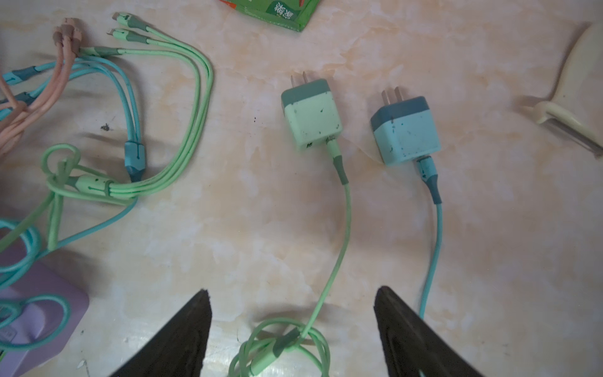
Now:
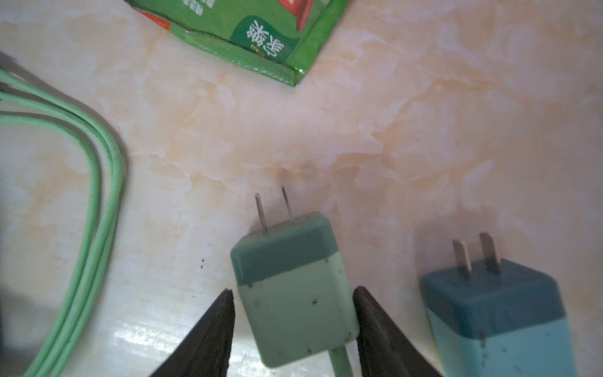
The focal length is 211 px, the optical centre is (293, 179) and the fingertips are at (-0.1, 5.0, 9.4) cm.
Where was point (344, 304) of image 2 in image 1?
[335, 113]
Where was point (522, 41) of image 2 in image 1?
[413, 9]
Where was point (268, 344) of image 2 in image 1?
[299, 130]
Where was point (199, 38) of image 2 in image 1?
[251, 10]
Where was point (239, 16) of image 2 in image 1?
[270, 1]
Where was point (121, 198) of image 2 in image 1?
[211, 89]
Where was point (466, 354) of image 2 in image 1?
[385, 128]
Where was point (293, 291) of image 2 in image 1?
[310, 106]
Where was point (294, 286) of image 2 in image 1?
[311, 104]
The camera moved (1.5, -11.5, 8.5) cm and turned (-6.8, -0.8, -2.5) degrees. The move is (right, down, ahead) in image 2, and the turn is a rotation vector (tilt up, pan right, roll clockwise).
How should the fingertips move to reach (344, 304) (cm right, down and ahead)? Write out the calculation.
Same point in image 1: (335, 113)
Lens distortion: small
Without the rotation = (335, 113) rotated by (6.8, 0.8, 2.5) degrees = (344, 86)
Parallax in y = 86 - 304 = -218 px
Pixels from centre = 86 - 179 = -93 px
Depth = (focal length × move down - pixels from centre × move ahead) / parallax = (211 × (-11.5) - (-93) × 8.5) / (-218) = (-2426.5 - (-790.5)) / (-218) = -1636 / (-218) = 7.5 cm
Right of the camera ≈ 1.9 cm
Down from the camera ≈ 4.2 cm
Offset = (right, down, depth) - fingertips = (1.9, 4.2, 7.5) - (-0.1, 5.0, 9.4) = (2.0, -0.8, -1.9) cm
Between the fingers? maybe
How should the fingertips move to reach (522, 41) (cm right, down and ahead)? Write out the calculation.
Same point in image 1: (413, 9)
Lens distortion: small
Without the rotation = (413, 9) rotated by (6.8, 0.8, 2.5) degrees = (440, -32)
Parallax in x = 440 - 522 = -82 px
Pixels from centre = 440 - 293 = 147 px
Depth = (focal length × move right - pixels from centre × move ahead) / parallax = (211 × 1.5 - 147 × 8.5) / (-82) = (316.5 - 1249.5) / (-82) = -933 / (-82) = 11.4 cm
Right of the camera ≈ 12.4 cm
Down from the camera ≈ -6.9 cm
Offset = (right, down, depth) - fingertips = (12.4, -6.9, 11.4) - (-0.1, 5.0, 9.4) = (12.5, -11.9, 2.0) cm
Between the fingers? no
